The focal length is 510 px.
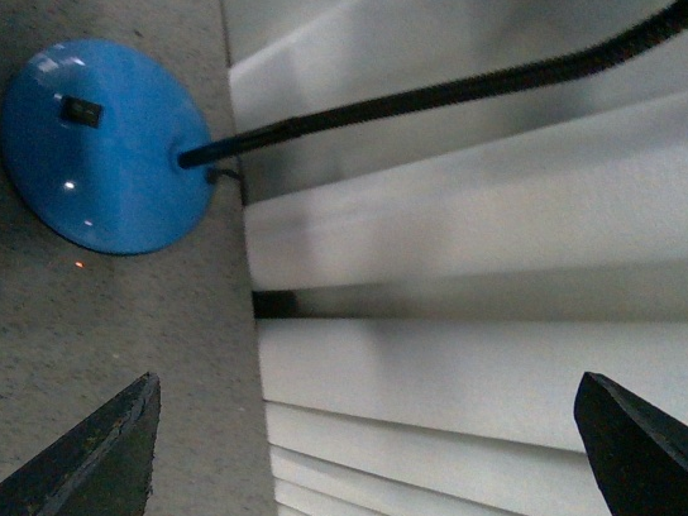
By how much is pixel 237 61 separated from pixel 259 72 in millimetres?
41

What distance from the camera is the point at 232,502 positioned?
375 millimetres

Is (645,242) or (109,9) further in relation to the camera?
(109,9)

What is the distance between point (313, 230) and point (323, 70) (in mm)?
111

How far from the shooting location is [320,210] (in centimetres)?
34.6

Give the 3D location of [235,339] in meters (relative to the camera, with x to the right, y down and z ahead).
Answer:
(-0.086, 0.065, 0.394)

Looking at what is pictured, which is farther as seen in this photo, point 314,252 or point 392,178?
point 314,252

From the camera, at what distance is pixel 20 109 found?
28.1cm

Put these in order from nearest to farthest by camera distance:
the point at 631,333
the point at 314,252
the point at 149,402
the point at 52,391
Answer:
the point at 149,402
the point at 631,333
the point at 52,391
the point at 314,252

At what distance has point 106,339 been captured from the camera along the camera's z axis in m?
0.317

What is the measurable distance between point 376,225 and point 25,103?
21.5 cm

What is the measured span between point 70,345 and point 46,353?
0.047 feet

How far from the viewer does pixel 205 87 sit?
39.6cm

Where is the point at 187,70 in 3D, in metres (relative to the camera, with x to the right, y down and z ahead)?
(-0.120, -0.144, 0.385)

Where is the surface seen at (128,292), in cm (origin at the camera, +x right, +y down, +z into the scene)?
(-14.5, 2.3, 33.1)

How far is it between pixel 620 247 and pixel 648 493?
0.560ft

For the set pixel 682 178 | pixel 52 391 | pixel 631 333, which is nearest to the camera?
pixel 682 178

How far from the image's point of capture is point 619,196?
0.719 ft

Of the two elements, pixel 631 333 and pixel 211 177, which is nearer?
pixel 631 333

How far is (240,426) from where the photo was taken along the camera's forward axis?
0.388m

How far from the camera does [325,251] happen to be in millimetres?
349

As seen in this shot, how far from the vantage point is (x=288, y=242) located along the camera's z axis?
37.3 cm

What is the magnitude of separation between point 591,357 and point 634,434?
16.8 centimetres
